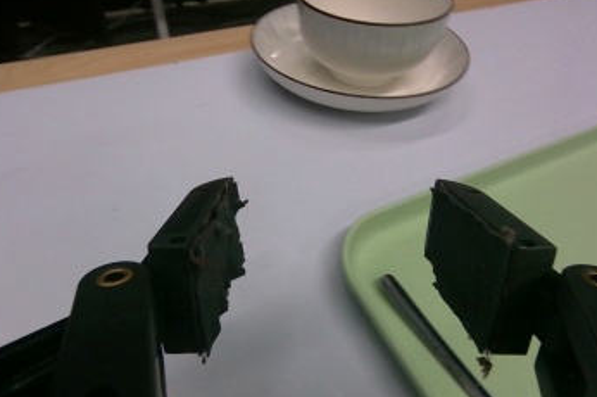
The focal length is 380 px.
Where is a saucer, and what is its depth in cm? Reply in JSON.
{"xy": [395, 99], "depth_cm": 25.6}
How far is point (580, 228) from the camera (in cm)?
21.9
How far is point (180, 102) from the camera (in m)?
0.296
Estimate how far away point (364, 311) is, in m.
0.173
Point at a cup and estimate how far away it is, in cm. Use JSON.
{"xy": [373, 28], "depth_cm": 24.2}
